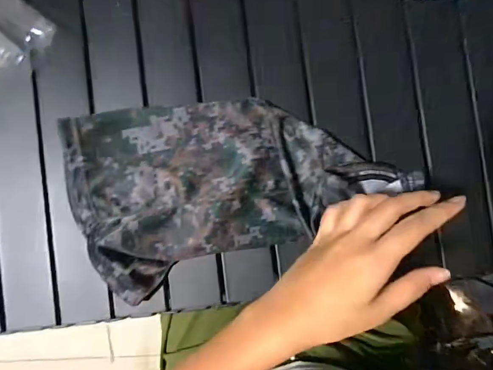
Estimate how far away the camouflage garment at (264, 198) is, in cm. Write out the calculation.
Endpoints: (111, 290), (421, 172)
Actual size ≈ 32.9 cm
Size in pixels = √((421 - 111)² + (290 - 172)²) = 332 px
Focal length ≈ 330 px
Depth = focal length × actual size / size in pixels = 330 × 32.9 / 332 = 32.7 cm
